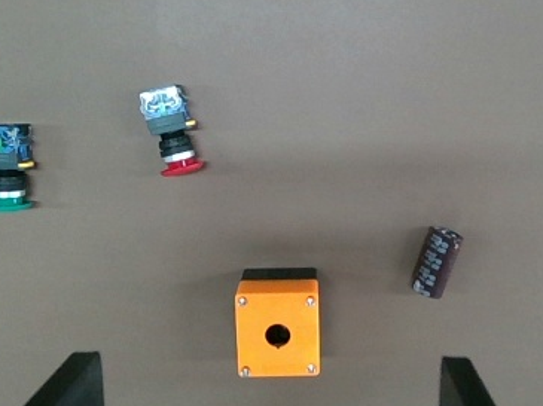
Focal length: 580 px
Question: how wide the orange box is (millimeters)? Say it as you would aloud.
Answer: seventy-one millimetres

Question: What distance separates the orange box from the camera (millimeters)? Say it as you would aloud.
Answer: four hundred ninety-seven millimetres

